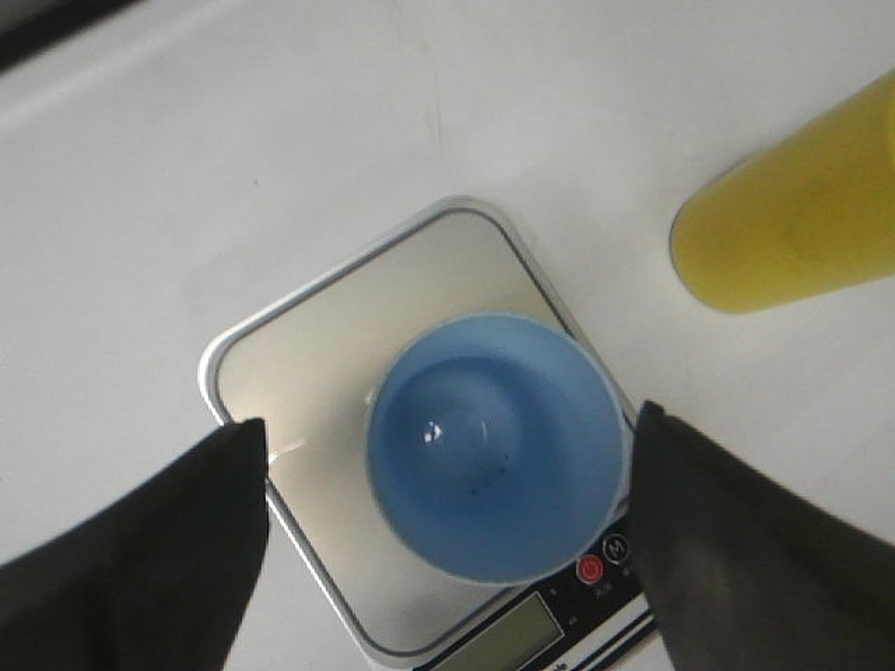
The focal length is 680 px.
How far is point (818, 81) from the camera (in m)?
0.359
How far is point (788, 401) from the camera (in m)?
0.325
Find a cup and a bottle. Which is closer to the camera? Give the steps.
Cup: at (498, 448), depth ≈ 27.0 cm
Bottle: at (792, 211), depth ≈ 24.1 cm
Comparison: 24.1 < 27.0
Closer: bottle
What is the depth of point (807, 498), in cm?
31.9
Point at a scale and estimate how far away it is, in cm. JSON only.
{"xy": [315, 364], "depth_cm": 26.1}
